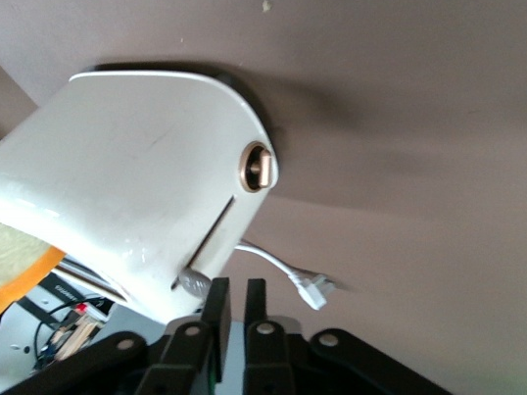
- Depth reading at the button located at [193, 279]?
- around 22.5 centimetres
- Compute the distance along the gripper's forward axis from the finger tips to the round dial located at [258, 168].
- around 13.7 centimetres
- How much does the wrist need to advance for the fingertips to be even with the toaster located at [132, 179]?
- around 7.8 centimetres
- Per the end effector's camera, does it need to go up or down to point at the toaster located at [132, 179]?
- up
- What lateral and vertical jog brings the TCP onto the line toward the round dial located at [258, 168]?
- right 0.5 centimetres and up 3.0 centimetres
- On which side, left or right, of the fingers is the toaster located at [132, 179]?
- left
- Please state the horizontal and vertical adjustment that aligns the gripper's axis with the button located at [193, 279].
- left 3.3 centimetres and down 2.7 centimetres
